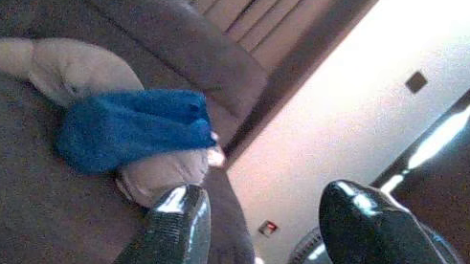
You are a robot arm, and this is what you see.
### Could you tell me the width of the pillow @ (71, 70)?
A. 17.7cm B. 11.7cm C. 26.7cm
A

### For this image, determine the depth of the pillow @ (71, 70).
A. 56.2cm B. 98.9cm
B

